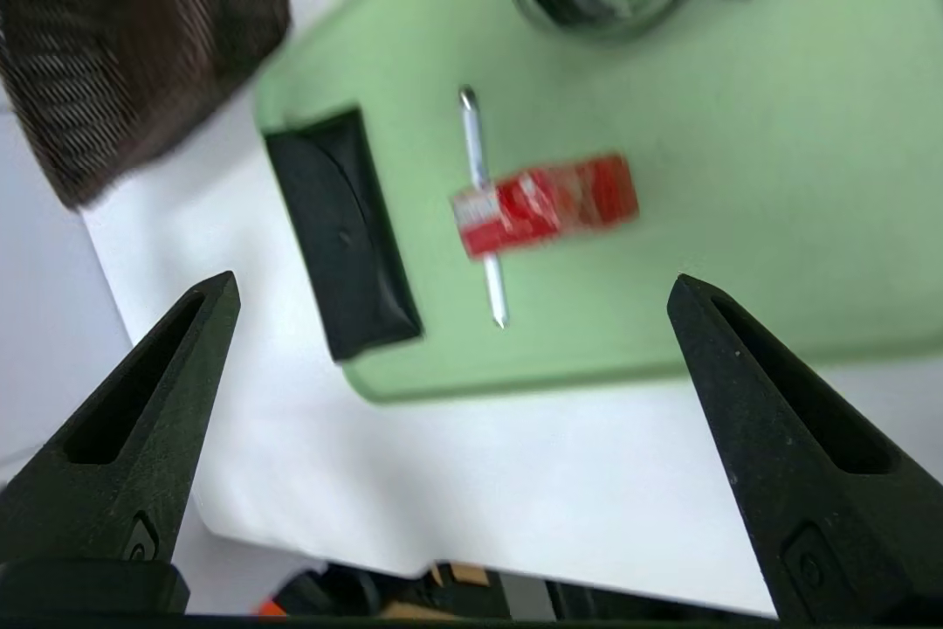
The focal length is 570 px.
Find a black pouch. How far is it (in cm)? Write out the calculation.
Position in the image: (322, 162)
Edge pixels: (312, 125), (376, 347)
Apparent span = √((376 − 312)² + (347 − 125)²) = 231 px
Real span ≈ 15.6 cm
Depth = focal length × real span / apparent span = 570 × 15.6 / 231 = 38.5 cm
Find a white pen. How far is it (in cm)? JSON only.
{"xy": [470, 112], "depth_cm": 32.4}
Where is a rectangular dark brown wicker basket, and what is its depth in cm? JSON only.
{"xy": [120, 68], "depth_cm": 54.3}
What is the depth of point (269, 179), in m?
0.464
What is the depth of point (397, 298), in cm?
38.5
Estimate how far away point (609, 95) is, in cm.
27.6
